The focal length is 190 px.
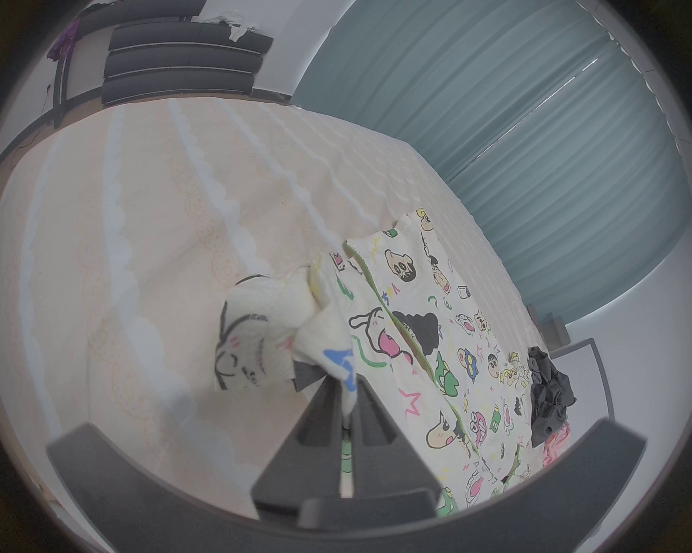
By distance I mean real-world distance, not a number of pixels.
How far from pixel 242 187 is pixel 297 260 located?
0.082 metres

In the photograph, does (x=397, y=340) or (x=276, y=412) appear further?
(x=397, y=340)

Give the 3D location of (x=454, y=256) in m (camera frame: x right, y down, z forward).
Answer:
(0.233, -0.044, 0.364)

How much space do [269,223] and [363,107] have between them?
1759 mm

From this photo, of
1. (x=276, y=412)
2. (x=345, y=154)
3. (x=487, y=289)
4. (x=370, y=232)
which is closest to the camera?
(x=276, y=412)

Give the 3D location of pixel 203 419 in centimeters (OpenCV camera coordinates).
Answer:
(-6.5, 6.5, 6.0)

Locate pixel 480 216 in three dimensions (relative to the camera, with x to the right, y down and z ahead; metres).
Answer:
(0.995, -0.446, 1.149)

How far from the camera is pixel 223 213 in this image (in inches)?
4.60

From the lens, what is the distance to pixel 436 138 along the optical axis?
106.0 centimetres

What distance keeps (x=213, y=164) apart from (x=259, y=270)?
0.381ft

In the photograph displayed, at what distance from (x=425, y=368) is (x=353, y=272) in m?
0.095

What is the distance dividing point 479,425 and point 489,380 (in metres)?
0.085

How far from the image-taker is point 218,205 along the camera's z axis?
11.7 centimetres

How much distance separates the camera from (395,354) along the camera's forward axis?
0.114 metres

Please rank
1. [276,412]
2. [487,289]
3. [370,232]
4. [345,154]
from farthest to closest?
[487,289] → [345,154] → [370,232] → [276,412]

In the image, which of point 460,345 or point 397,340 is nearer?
point 397,340

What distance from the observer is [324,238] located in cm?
16.3

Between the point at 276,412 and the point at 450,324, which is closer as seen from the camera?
the point at 276,412

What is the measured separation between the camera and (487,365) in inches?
9.26

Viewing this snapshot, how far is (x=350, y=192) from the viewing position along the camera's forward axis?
0.232m

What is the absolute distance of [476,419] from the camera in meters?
0.160

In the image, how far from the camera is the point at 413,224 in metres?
0.242

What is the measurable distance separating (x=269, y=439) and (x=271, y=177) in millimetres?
205
